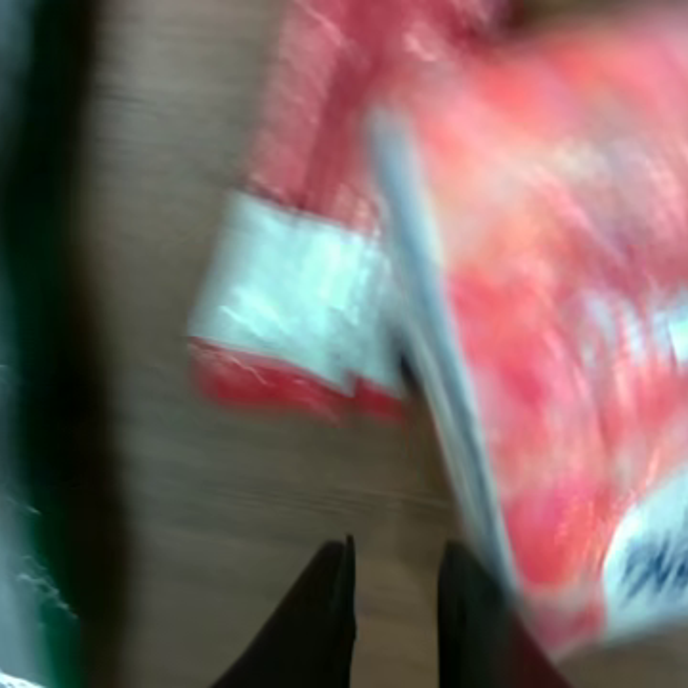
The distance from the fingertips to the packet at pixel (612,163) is 7cm.
